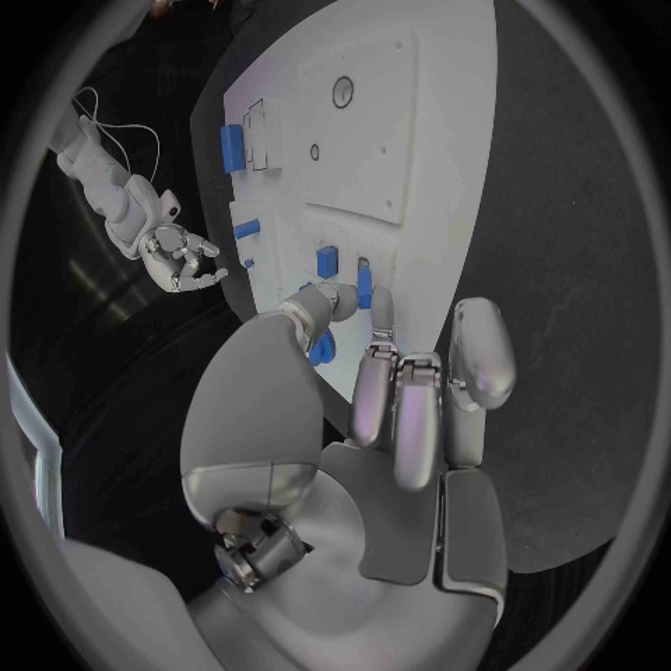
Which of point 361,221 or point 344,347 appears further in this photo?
point 344,347

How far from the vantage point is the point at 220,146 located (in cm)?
24.2

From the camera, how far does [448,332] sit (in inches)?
5.48

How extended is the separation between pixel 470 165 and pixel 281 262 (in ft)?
0.78

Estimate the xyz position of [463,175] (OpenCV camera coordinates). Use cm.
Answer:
(7.6, -7.9, 8.5)

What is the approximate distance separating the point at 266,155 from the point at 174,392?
996mm

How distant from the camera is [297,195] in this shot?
185 millimetres

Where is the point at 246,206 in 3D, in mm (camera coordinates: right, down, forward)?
(-136, -156, 239)

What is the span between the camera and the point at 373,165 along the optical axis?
11.3 cm

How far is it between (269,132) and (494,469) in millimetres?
391

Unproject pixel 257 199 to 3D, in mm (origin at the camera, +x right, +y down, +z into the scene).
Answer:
(-116, -159, 233)

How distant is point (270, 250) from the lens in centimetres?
24.5

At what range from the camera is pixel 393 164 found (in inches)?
4.12

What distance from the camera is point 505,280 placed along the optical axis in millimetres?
96

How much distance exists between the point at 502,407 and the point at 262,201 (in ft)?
1.12

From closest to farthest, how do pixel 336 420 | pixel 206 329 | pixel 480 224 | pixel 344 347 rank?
pixel 480 224, pixel 344 347, pixel 336 420, pixel 206 329

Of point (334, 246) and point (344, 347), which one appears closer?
point (334, 246)

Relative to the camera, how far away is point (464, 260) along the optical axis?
10.8 cm

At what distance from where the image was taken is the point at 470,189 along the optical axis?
86mm

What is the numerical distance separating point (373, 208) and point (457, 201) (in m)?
0.06

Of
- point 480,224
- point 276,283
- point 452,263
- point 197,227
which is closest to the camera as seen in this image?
point 480,224

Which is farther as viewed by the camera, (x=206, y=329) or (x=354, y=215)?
(x=206, y=329)

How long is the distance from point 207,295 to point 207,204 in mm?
660
